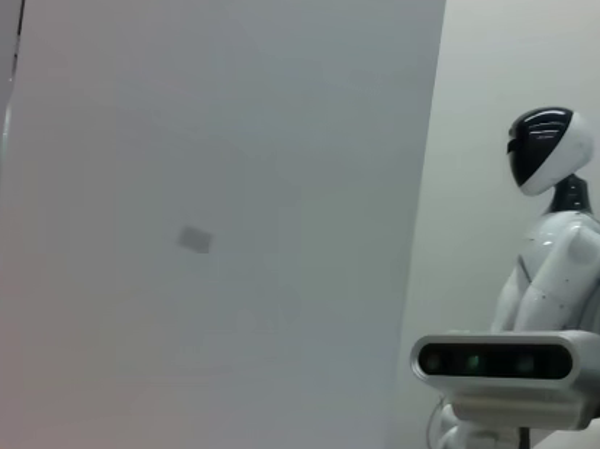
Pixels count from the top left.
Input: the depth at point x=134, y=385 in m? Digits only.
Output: 0.825
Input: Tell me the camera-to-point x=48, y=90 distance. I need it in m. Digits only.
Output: 0.845
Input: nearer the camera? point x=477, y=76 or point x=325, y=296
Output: point x=325, y=296
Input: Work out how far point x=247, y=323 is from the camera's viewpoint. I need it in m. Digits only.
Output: 0.818
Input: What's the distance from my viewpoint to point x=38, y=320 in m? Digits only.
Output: 0.838
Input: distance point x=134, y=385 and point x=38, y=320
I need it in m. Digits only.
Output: 0.111
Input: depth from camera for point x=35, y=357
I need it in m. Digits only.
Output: 0.836
